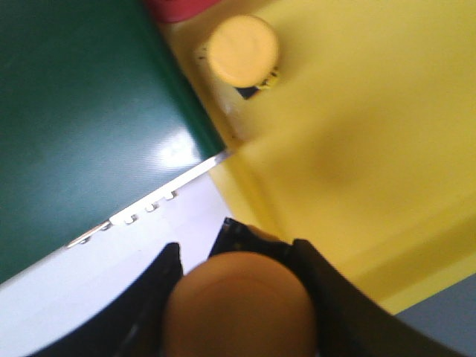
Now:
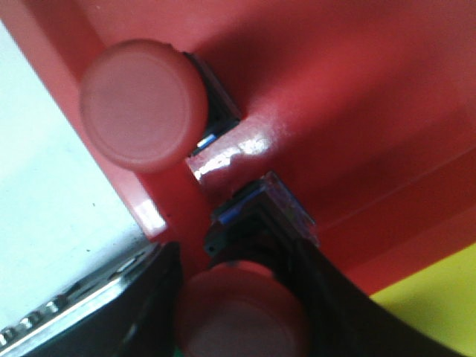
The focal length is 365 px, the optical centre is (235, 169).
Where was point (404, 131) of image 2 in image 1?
out of view
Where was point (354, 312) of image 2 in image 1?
on the gripper
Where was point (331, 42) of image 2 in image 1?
out of view
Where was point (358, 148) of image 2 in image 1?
out of view
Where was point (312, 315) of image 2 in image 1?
on the gripper
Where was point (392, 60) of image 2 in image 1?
out of view
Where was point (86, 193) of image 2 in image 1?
out of view
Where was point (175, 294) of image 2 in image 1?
on the gripper
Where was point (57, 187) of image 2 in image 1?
out of view
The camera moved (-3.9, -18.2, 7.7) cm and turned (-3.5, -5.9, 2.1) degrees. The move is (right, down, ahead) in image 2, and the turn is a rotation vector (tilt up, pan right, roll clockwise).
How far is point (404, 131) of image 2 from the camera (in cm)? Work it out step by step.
In image 1: out of view, so can't triangulate
Depth by eye ≈ 16.9 cm
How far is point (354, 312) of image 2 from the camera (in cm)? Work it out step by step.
In image 1: it moves with the camera, so can't triangulate
Depth by eye ≈ 7.5 cm
